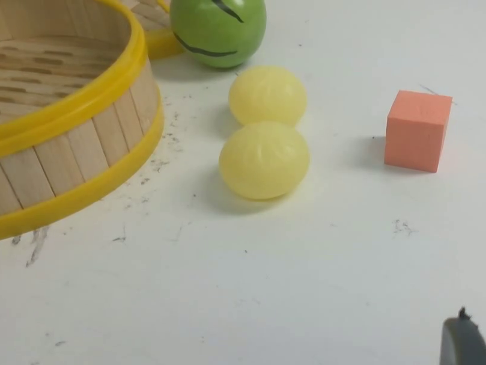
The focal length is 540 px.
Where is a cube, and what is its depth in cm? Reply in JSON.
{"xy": [419, 115], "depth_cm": 33.7}
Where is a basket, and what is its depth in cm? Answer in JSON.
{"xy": [50, 53], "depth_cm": 42.9}
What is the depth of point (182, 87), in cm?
44.8
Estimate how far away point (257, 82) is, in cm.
37.1
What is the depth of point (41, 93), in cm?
38.8
